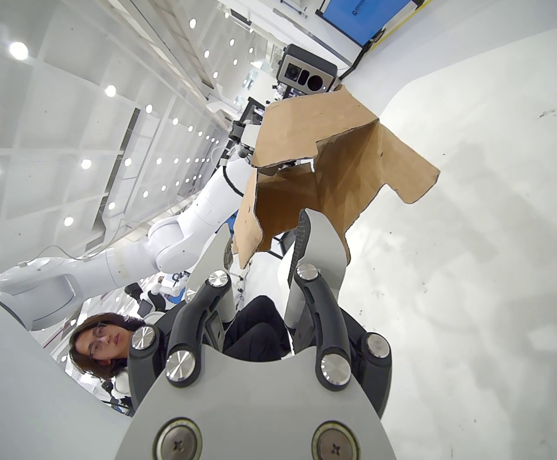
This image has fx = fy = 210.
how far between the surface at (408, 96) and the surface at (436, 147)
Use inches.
8.7 in

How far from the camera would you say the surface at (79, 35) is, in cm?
Estimated at 244.0 cm.

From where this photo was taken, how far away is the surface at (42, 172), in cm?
Its depth is about 292.0 cm.

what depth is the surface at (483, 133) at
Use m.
Roughly 0.234 m.

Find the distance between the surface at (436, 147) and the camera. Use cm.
Around 30.0 cm.

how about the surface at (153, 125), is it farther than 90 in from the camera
yes

